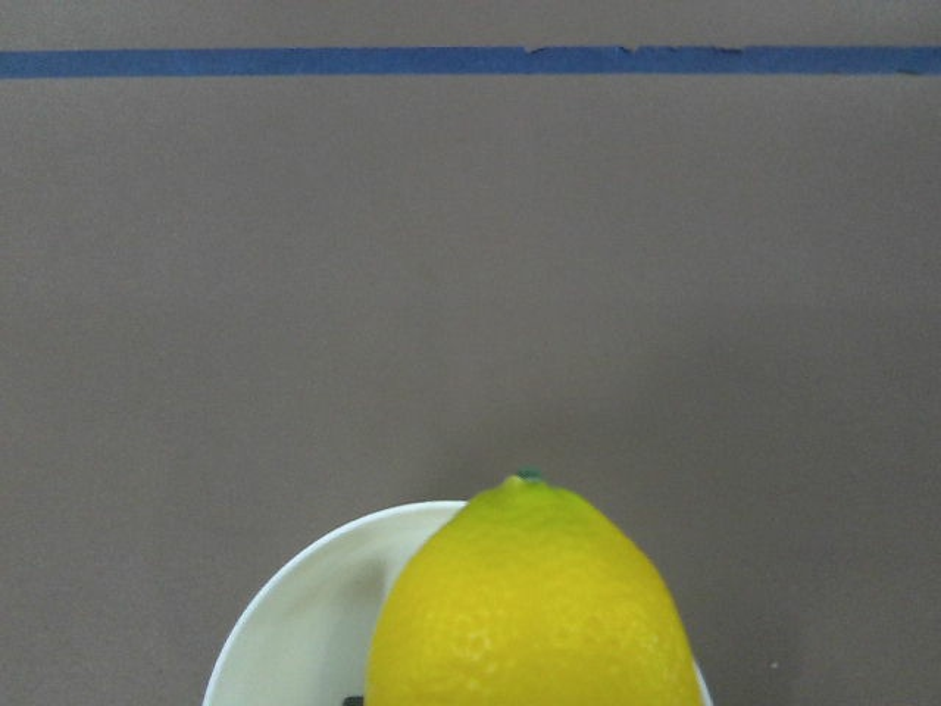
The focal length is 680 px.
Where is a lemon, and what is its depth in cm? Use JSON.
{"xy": [527, 603], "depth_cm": 12.9}
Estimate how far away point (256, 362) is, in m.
0.217
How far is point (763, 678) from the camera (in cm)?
19.6
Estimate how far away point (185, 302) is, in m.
0.221
